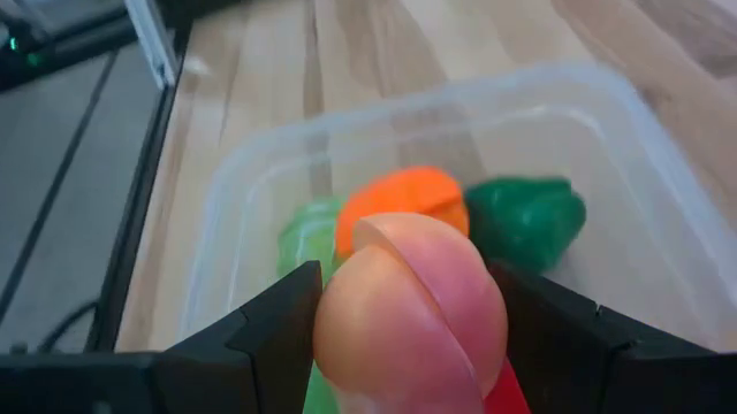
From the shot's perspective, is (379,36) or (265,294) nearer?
(265,294)

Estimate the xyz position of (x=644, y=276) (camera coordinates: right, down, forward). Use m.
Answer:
(0.120, 0.029, 0.162)

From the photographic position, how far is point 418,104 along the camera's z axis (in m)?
0.26

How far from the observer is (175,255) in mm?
242

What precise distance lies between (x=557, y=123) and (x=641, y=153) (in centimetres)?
4.5

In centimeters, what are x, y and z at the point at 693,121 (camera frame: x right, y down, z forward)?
(17.0, -4.6, 19.4)

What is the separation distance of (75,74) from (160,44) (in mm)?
164

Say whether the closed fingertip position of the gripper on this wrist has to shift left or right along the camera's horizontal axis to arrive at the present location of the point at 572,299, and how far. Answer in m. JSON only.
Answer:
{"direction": "right", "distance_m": 0.032}

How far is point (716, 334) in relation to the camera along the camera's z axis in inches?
5.70

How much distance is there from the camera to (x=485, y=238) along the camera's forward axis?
149 millimetres

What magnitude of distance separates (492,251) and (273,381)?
4.07 inches

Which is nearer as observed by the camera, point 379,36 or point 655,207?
point 655,207

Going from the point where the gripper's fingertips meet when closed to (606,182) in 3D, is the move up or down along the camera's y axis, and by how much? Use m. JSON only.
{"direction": "up", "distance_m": 0.033}

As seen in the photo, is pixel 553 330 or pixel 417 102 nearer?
pixel 553 330

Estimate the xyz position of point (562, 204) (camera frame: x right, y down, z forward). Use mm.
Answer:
(73, -2, 142)

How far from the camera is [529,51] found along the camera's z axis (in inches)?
9.98

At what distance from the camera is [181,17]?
40.4 cm

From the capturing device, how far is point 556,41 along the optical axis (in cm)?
25.1

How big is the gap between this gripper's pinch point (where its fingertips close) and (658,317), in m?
0.12

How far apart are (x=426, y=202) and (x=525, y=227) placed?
40 millimetres

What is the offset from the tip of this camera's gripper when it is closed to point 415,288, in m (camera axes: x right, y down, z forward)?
(-0.001, -0.003, -0.034)

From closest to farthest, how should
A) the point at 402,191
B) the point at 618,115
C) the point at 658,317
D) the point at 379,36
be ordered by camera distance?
the point at 402,191, the point at 658,317, the point at 618,115, the point at 379,36

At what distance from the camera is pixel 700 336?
0.15 metres

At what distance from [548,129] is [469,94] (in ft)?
0.19

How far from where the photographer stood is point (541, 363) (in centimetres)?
7.9

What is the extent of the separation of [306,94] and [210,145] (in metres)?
0.09

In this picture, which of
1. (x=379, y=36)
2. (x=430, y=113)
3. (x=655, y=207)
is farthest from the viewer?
(x=379, y=36)
